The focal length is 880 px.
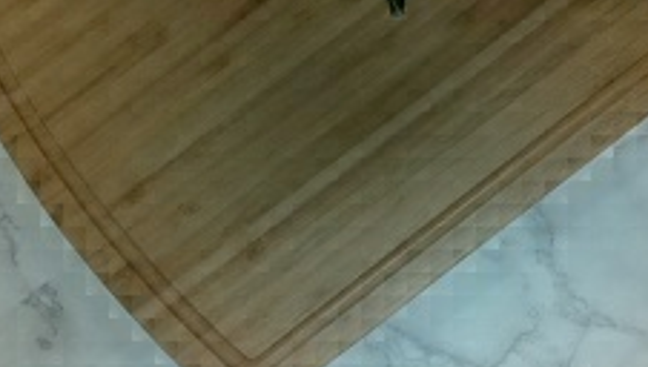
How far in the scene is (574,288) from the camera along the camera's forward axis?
440mm

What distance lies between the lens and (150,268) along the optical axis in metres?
0.446

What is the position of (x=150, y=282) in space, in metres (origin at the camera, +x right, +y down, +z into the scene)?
(-0.086, 0.049, 0.445)

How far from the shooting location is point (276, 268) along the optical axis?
1.448 ft

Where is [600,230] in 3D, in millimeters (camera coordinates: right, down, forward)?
(140, 24, 442)

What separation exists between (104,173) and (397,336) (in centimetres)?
16.9

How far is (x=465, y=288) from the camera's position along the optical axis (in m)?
0.445

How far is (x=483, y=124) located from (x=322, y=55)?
0.089m

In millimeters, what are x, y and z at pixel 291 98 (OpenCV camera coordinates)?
(-17, -43, 450)

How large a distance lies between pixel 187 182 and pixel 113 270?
0.057 metres

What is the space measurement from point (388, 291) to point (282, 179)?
3.03 inches

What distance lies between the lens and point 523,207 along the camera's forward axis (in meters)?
0.438

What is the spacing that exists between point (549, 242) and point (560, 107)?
6.8cm

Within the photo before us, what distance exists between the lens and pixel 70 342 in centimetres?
46.2

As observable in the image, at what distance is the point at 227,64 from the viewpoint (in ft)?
1.491

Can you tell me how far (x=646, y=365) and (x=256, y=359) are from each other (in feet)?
0.631

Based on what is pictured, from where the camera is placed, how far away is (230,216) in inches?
17.55

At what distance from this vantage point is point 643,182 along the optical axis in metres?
0.443
